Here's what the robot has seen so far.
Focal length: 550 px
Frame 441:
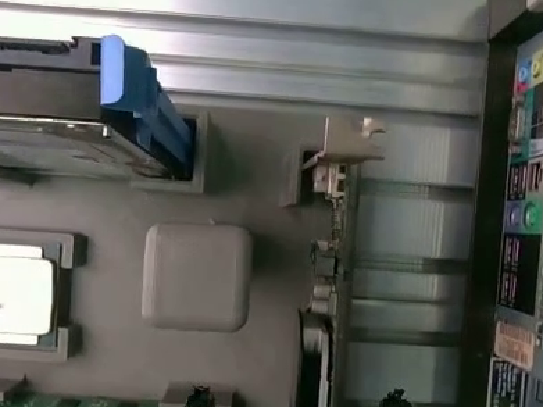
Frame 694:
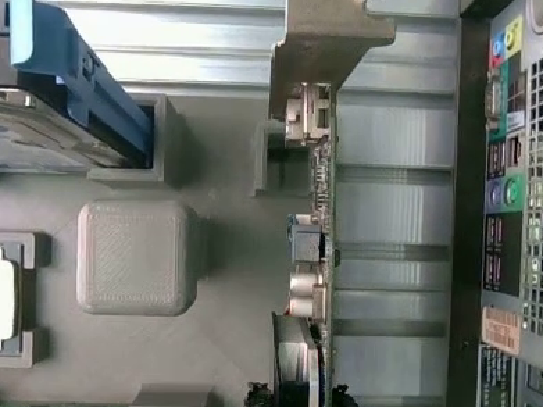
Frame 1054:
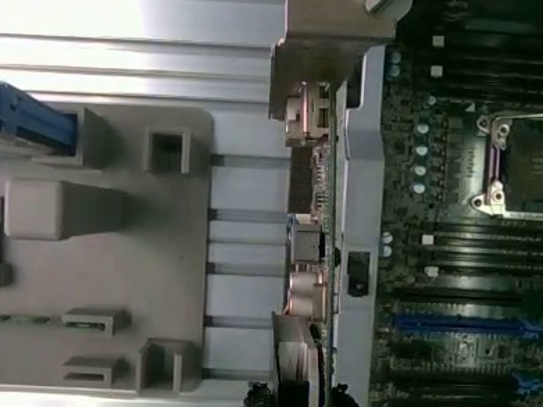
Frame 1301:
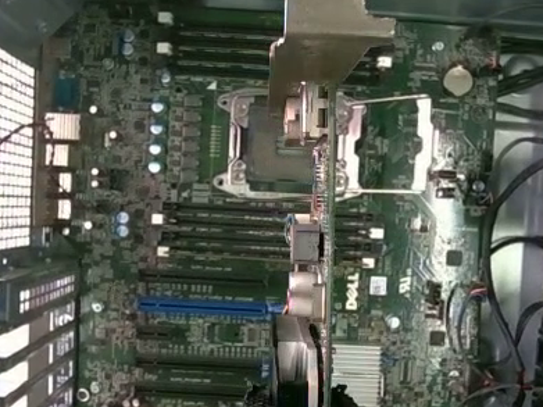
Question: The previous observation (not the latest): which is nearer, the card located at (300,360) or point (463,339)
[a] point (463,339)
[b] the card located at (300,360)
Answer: [b]

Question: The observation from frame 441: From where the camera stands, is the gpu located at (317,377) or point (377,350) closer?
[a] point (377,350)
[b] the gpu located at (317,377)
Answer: [b]

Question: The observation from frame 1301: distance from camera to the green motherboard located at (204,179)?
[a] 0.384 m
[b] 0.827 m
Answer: [a]

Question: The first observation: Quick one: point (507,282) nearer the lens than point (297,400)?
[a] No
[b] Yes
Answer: [a]

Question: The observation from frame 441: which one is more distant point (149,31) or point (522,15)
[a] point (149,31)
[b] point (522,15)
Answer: [a]

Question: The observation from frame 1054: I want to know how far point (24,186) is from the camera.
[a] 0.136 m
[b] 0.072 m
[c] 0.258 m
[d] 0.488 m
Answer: [c]

